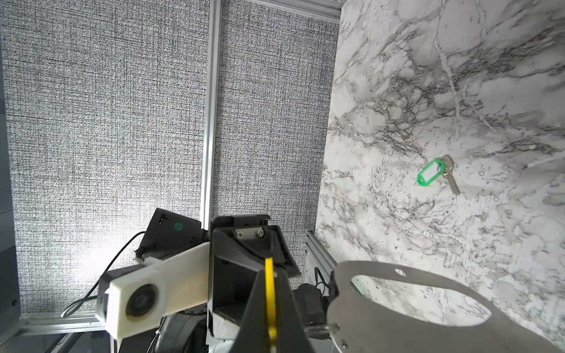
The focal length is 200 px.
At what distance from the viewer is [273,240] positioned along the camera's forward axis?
0.19 metres

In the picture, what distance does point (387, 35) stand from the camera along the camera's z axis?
414mm

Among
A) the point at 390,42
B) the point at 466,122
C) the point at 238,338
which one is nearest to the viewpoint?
the point at 238,338

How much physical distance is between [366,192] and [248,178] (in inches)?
15.80

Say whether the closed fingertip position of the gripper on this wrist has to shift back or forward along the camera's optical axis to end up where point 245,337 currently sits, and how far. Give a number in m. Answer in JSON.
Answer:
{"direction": "back", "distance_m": 0.036}

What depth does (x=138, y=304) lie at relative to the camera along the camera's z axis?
13.8cm

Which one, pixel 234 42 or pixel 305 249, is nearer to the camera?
pixel 234 42

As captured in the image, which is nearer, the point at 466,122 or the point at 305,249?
the point at 466,122

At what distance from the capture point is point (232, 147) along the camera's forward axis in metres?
0.69

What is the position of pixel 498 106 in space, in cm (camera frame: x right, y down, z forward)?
(25.9, -6.7, 22.7)

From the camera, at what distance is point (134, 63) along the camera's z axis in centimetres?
60.4

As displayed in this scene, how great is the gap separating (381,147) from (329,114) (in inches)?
10.87

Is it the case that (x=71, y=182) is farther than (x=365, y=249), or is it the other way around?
(x=71, y=182)

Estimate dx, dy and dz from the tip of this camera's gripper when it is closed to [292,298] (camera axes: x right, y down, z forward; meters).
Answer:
(0.008, -0.005, -0.021)

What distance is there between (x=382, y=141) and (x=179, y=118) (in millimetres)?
589

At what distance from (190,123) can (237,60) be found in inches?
10.00

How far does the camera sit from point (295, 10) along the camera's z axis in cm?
66.7

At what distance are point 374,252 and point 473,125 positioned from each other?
269 millimetres

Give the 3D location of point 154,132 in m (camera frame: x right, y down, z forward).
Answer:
(-0.384, -0.111, 0.636)

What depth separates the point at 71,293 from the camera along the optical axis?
2.133 feet

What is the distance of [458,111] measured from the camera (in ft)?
0.88

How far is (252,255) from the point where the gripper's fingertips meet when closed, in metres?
0.07

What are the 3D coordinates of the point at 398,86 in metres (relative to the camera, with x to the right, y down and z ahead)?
(0.236, -0.148, 0.374)

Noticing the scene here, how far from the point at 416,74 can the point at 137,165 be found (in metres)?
0.76

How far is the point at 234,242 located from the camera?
169 mm

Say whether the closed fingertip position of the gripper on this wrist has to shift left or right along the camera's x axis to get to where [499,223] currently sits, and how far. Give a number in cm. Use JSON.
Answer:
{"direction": "right", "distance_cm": 25.2}

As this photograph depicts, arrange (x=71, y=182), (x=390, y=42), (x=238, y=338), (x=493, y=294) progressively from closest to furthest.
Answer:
(x=238, y=338)
(x=493, y=294)
(x=390, y=42)
(x=71, y=182)
